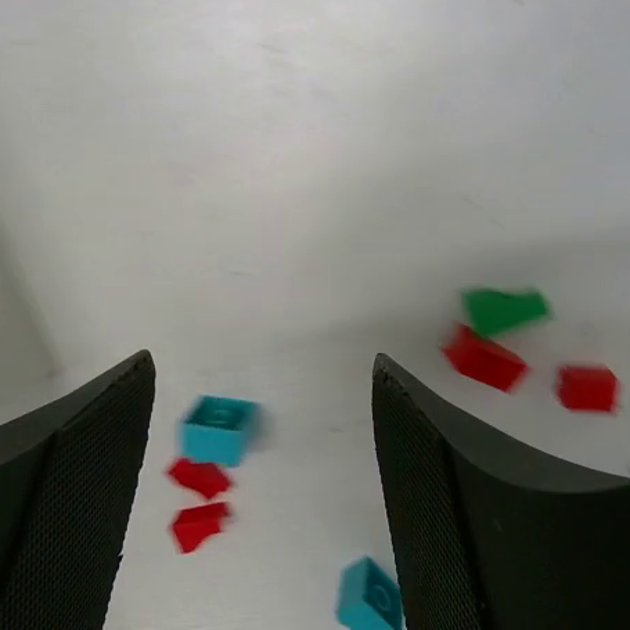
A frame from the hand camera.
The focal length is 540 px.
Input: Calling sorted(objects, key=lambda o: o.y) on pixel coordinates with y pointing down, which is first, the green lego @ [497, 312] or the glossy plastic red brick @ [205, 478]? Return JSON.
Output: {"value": "the green lego"}
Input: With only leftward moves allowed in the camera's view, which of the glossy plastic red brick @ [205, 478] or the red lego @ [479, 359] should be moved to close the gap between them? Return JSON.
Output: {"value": "the red lego"}
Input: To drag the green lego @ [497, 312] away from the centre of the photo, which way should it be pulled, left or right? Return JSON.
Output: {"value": "right"}
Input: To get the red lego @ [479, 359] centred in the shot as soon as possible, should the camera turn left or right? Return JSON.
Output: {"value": "right"}
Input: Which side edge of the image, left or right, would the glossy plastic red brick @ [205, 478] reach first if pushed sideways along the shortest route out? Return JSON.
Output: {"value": "left"}
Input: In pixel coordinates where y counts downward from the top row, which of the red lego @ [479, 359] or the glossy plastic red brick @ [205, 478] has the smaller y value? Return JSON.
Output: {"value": "the red lego"}
